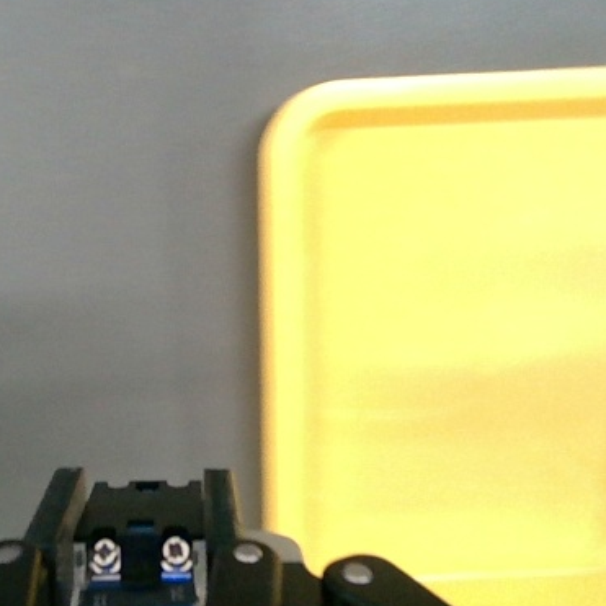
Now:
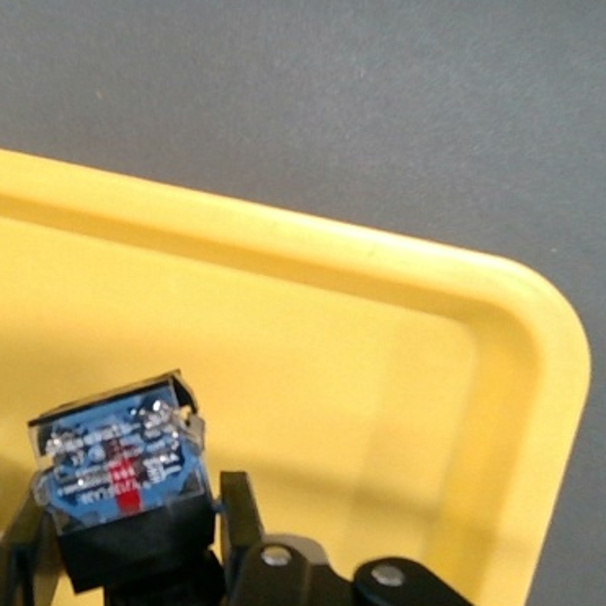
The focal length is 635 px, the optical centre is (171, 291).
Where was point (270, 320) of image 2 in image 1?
[568, 147]
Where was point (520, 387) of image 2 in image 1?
out of view
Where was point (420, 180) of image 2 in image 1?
out of view
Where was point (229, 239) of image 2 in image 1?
[565, 96]
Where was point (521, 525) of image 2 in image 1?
out of view
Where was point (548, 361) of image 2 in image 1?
out of view
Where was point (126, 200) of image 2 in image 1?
[497, 88]
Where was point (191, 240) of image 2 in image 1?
[526, 105]
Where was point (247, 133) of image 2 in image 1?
[533, 22]
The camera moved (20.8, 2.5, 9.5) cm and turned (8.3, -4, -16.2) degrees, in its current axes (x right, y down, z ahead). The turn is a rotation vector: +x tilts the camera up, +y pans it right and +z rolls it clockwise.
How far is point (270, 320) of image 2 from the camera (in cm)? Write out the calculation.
In image 1: (568, 147)
Lens distortion: small
With the camera's turn undone = (568, 147) rotated by (-8.3, 4, 16.2) degrees = (641, 362)
Shift in x = 641 - 270 = 371 px
Pixels from centre = 641 - 171 = 470 px
Depth = (focal length × move right - pixels from centre × move ahead) / shift = (635 × 20.8 - 470 × 9.5) / 371 = (13208 - 4465) / 371 = 8743 / 371 = 23.6 cm
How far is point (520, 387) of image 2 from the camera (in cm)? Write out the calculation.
In image 1: out of view, so can't triangulate
Depth ≈ 20.3 cm
